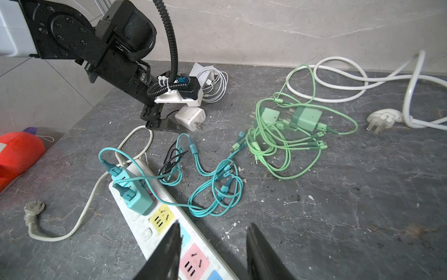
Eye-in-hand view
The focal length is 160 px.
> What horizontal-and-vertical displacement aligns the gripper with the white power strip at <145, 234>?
Left by 4.3 in and down by 6.0 in.
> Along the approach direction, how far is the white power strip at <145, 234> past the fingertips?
4.0 in.
